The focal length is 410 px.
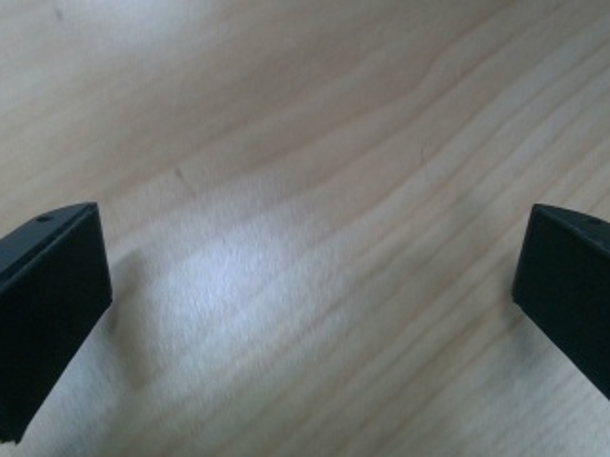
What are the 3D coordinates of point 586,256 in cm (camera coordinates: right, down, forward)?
(4.8, 0.5, 7.3)

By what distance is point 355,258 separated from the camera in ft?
0.349

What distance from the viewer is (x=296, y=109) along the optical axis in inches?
4.77

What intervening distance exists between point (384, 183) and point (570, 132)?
61mm

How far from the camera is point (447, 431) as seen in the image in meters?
0.094

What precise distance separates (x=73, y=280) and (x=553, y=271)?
0.089 meters

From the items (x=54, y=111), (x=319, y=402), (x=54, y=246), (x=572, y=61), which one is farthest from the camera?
(x=572, y=61)

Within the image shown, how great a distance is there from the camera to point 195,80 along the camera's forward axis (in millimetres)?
122

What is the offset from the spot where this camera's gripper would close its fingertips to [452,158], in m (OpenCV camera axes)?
(0.037, -0.026, 0.007)

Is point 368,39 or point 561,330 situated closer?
point 561,330

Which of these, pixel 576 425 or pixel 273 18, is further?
pixel 273 18

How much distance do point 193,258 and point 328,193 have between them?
40mm

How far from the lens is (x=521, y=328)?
0.104 metres

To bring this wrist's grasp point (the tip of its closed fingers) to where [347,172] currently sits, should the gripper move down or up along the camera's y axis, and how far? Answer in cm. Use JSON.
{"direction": "up", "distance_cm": 2.2}

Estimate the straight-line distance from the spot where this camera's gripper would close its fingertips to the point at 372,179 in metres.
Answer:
0.024

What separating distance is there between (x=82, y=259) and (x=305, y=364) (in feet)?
0.175

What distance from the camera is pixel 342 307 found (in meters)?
0.102

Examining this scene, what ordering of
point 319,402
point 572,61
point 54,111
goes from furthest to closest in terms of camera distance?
point 572,61, point 54,111, point 319,402

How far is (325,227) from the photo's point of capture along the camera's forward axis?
0.109 m

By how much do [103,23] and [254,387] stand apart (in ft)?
0.390

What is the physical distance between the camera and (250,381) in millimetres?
94

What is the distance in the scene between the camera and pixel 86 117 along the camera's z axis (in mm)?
115

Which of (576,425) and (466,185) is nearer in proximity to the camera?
(576,425)

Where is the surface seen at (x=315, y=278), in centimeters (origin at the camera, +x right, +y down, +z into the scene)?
(0.3, 1.3, 10.4)

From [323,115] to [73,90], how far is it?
7.4 centimetres

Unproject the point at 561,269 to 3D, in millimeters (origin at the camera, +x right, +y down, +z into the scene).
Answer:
(48, 8, 79)

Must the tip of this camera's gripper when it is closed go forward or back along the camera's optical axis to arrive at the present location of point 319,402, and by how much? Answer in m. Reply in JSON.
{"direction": "back", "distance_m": 0.019}
